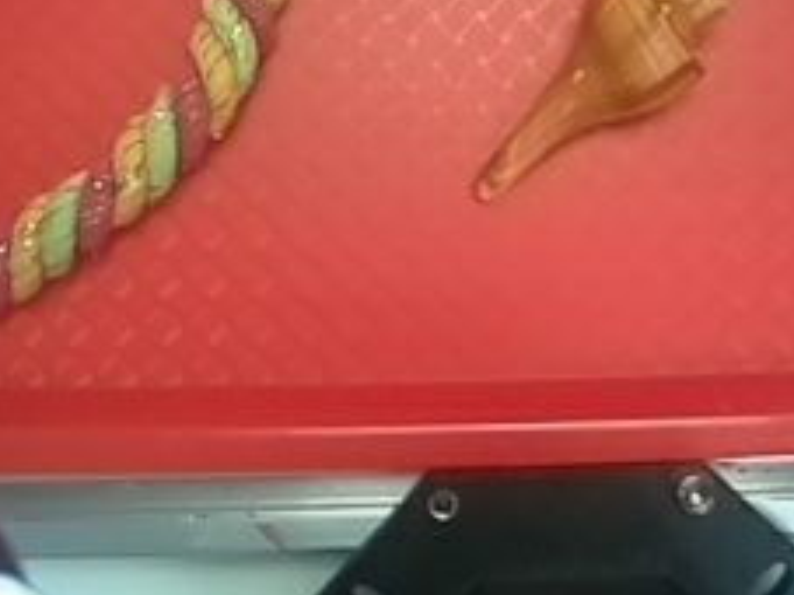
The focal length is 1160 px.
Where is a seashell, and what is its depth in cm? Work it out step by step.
Position in the image: (620, 57)
Edge pixels: (572, 47), (665, 103)
Size in the image = √((665 − 572)² + (103 − 47)²) = 109 px
True size ≈ 2.6 cm
Distance = focal length × true size ÷ size in the image = 1160 × 2.6 ÷ 109 = 27.7 cm
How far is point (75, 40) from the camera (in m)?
0.291
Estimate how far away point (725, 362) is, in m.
0.290
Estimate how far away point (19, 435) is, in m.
0.276
